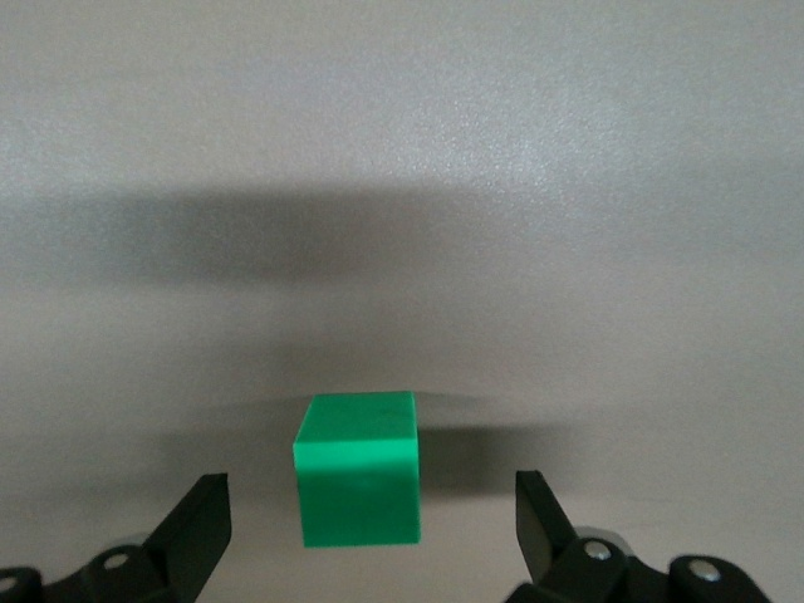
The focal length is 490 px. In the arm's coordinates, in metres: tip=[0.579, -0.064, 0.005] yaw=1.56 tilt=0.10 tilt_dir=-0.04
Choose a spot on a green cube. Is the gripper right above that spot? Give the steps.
Green cube: at (356, 446)
Where the gripper would land: (373, 480)
Error right in the picture ≈ -0.002 m
Error up in the picture ≈ 0.028 m
Picture right, in the arm's axes = (cos(yaw), sin(yaw)) = (cos(1.56), sin(1.56)) = (0.011, 1.000)
Picture up, in the arm's axes = (-sin(yaw), cos(yaw)) = (-1.000, 0.011)
Move = error right × picture right + error up × picture up = -0.002 × (0.011, 1.000) + 0.028 × (-1.000, 0.011) = (-0.028, -0.002) m
Target = tip + move = (0.579, -0.064) + (-0.028, -0.002) = (0.551, -0.066) m
Distance to move = √((-0.028)² + (-0.002)²) = 0.028 m
Lined up (within 0.02 m)? 0.028 ≥ 0.02, so no
